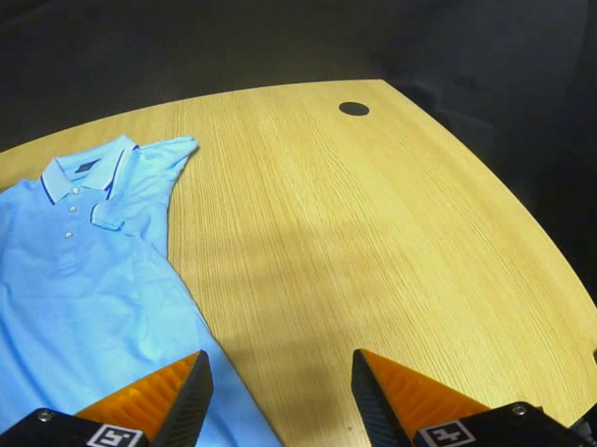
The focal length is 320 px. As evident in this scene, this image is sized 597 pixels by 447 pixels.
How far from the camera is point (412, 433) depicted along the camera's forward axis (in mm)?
72

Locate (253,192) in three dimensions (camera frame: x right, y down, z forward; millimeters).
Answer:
(-50, -40, 353)

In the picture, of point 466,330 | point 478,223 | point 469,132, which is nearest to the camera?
point 466,330

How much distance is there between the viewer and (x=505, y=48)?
0.415m

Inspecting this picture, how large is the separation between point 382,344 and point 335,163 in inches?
10.14

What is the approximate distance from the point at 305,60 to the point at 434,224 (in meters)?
0.421

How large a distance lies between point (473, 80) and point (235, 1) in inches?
18.67

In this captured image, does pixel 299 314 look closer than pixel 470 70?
Yes

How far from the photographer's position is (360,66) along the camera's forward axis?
55.8cm

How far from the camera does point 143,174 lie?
359 millimetres

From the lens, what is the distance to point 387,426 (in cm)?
8.1

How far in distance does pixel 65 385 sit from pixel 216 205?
0.866 feet

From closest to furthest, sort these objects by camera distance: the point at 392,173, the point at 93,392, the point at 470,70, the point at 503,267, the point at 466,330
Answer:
the point at 93,392
the point at 466,330
the point at 503,267
the point at 392,173
the point at 470,70

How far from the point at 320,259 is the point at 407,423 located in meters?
0.217

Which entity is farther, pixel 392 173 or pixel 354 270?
pixel 392 173

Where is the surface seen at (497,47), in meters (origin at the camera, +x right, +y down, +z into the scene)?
(0.394, -0.382, 0.425)

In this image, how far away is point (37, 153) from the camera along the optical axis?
0.425m

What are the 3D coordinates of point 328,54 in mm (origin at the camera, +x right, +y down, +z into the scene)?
(63, -361, 515)

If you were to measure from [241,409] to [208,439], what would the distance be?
38 mm

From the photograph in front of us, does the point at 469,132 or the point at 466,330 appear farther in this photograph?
the point at 469,132

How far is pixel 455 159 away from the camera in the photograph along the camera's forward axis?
16.24 inches

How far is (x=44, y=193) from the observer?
0.334m

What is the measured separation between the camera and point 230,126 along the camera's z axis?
0.458m
